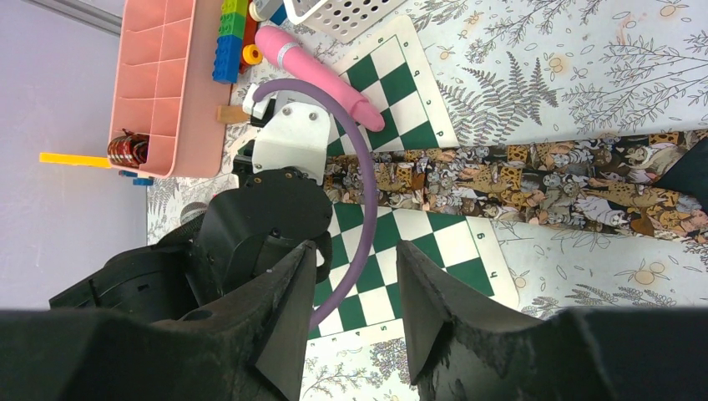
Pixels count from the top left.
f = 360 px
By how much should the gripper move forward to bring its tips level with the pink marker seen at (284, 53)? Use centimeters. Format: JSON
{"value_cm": 35.4}
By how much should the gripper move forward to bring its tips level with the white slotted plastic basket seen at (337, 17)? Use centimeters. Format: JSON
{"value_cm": 32.3}
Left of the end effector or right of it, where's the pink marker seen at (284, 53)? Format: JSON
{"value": "left"}
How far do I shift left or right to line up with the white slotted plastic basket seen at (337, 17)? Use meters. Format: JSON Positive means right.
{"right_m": -0.021}
